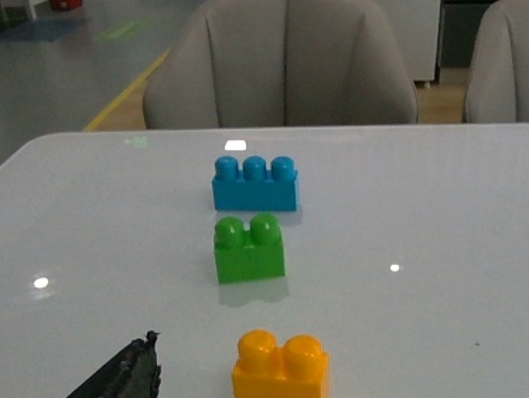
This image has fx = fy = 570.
In the wrist camera, up or down from the end effector centerline, how far is the block at (279, 380)? -> Shift 22.1 cm down to line up.
Right or left: which way to slide the gripper toward the block at (279, 380)? -> Left, I think.
Along the direction of approach, how far does the block at (279, 380) lie ahead of the tips? -> Around 19.7 cm forward.
